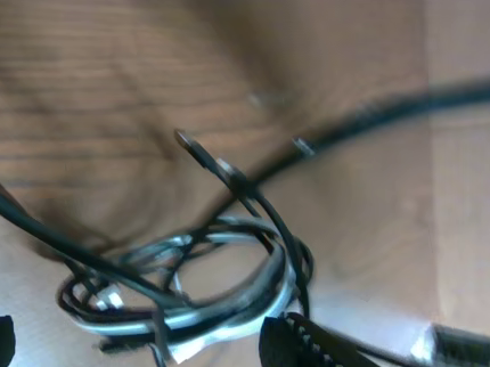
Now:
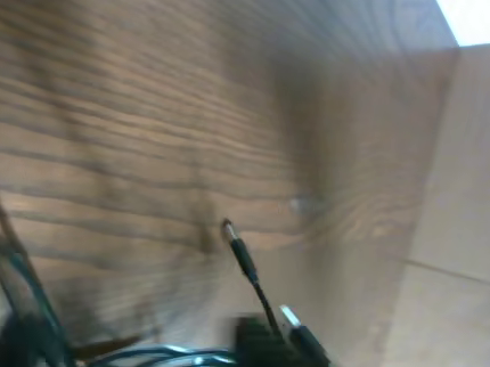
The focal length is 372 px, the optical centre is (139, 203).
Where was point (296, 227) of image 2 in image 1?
[264, 120]
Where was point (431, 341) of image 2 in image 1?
[478, 200]
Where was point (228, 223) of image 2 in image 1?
[178, 131]
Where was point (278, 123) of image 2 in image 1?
[206, 31]
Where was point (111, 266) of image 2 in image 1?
[79, 184]
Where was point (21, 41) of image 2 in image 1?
out of view
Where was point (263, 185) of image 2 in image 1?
[210, 89]
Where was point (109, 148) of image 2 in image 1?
[43, 92]
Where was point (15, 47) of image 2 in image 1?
out of view
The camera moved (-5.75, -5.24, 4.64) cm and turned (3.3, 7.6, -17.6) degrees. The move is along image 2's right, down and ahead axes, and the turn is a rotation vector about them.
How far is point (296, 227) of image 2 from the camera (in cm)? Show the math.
Same point in image 1: (264, 120)
Lens distortion: small
Corrected for the turn = (264, 120) rotated by (-3.3, -7.6, 17.6) degrees = (226, 177)
Parallax in x = 226 - 296 = -70 px
Pixels from centre = 226 - 139 = 87 px
Depth = (focal length * move right - pixels from centre * move ahead) / parallax = (372 * (-5.75) - 87 * 4.64) / (-70) = (-2139 - 403.68) / (-70) = -2542.68 / (-70) = 36.3 cm
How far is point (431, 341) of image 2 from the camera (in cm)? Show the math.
Same point in image 1: (478, 200)
Lens distortion: too large to triangulate
Depth by eye ~ 69.5 cm
